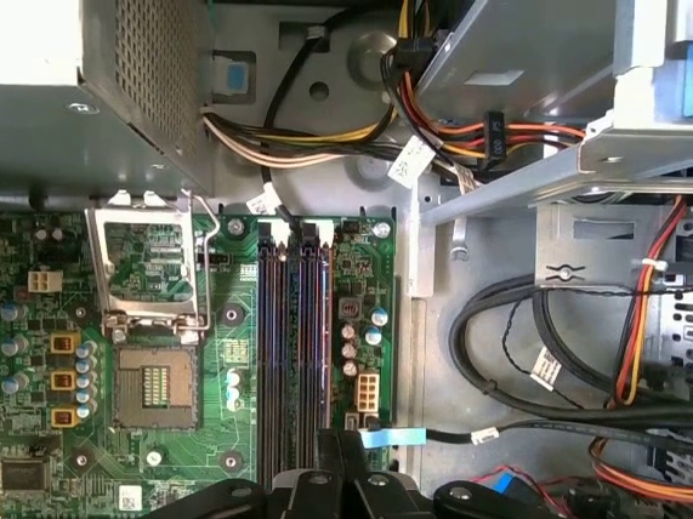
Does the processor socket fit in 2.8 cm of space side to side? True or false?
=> False.
